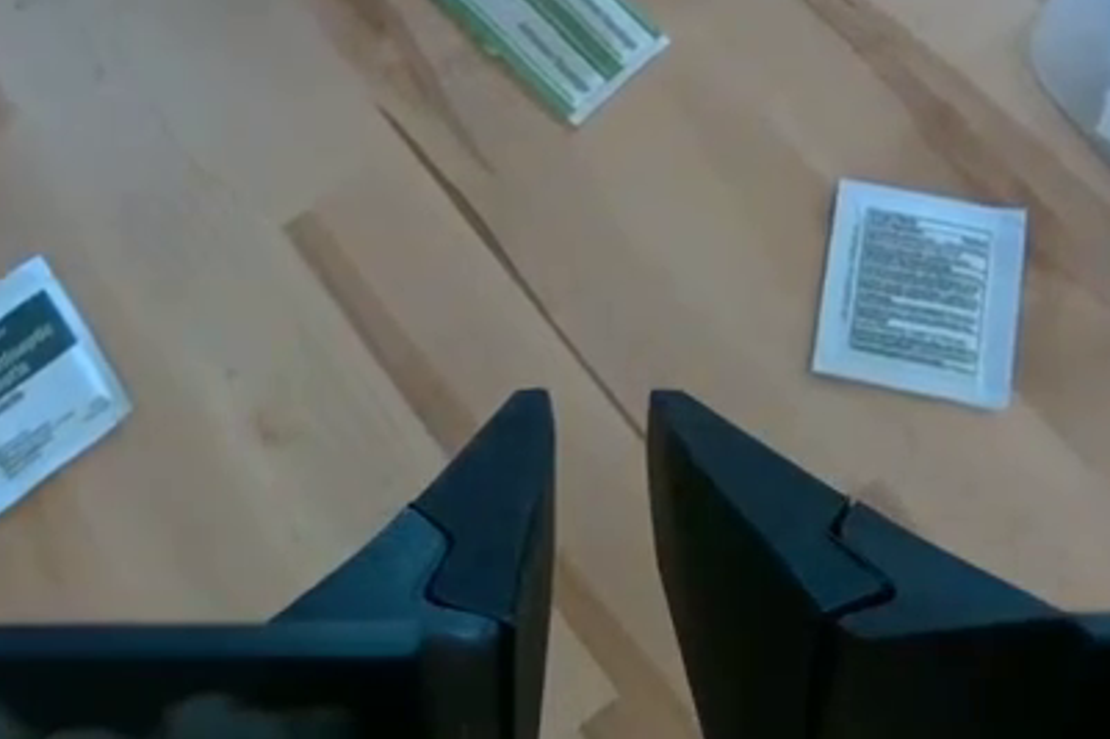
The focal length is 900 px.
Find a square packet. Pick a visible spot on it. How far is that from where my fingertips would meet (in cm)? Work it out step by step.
Where the fingertips would meet: at (618, 438), depth ≈ 10.9 cm
Square packet: at (920, 294), depth ≈ 24.3 cm
Forward = object depth - fingertip depth = 24.3 - 10.9 = 13.4 cm
Right of the fingertips ≈ 9.5 cm
Down from the fingertips ≈ -1.6 cm
Distance = √(forward² + right² + down²) = √(13.4² + 9.5² + (-1.6)²) = 16.5 cm
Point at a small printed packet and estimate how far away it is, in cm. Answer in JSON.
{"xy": [12, 383], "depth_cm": 24.7}
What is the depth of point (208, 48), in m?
0.272
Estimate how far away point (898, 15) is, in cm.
26.6
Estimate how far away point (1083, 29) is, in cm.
24.0
